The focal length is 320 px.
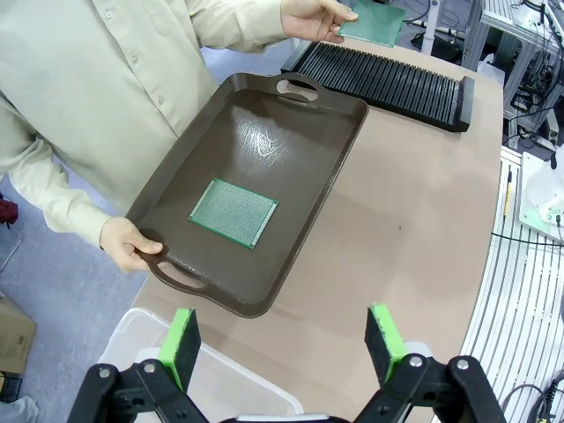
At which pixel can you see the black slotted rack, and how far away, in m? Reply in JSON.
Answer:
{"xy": [388, 79], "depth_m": 0.717}

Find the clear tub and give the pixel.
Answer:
(216, 388)

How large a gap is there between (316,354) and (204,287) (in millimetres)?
217

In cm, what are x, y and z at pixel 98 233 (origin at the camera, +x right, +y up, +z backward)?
(-30.0, -2.9, -46.1)

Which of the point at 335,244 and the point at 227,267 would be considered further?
the point at 335,244

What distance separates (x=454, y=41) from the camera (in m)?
1.98

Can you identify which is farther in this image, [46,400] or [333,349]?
[46,400]

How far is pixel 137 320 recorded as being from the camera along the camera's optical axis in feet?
1.53

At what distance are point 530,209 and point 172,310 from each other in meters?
0.90

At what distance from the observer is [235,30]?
0.52 m

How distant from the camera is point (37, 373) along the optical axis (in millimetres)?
1273

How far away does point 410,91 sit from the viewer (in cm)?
69.4

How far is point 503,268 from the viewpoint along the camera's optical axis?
634 millimetres

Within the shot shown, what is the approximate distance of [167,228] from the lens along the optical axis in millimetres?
513

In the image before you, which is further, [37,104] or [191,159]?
[191,159]

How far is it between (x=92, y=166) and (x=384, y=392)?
60.0 centimetres

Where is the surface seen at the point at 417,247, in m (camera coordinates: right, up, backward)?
(0.252, -0.058, -0.554)

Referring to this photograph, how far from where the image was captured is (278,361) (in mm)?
498

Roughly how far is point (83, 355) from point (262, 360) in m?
1.38
